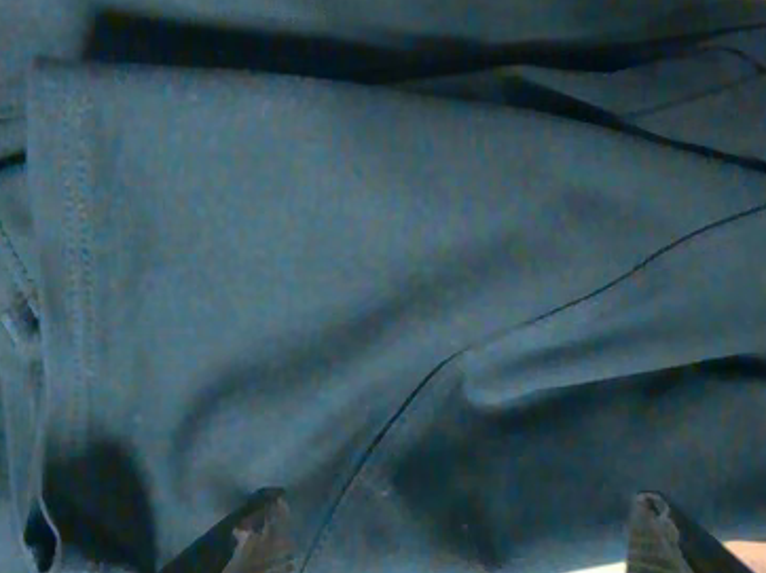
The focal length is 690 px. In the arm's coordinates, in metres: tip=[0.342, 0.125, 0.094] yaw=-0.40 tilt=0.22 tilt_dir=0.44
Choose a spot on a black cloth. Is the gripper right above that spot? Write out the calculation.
Black cloth: at (394, 233)
Where the gripper would land: (413, 339)
Error right in the image ≈ -0.004 m
Error up in the image ≈ 0.029 m
Image right, in the arm's axes = (cos(yaw), sin(yaw)) = (cos(-0.40), sin(-0.40)) = (0.921, -0.389)
Image up, in the arm's axes = (-sin(yaw), cos(yaw)) = (0.389, 0.921)
Move = error right × image right + error up × image up = -0.004 × (0.921, -0.389) + 0.029 × (0.389, 0.921) = (0.008, 0.028) m
New position = tip + move = (0.342, 0.125) + (0.008, 0.028) = (0.350, 0.153) m
Length of the move = √(0.008² + 0.028²) = 0.029 m
Lined up (within 0.02 m)? 0.029 ≥ 0.02, so no
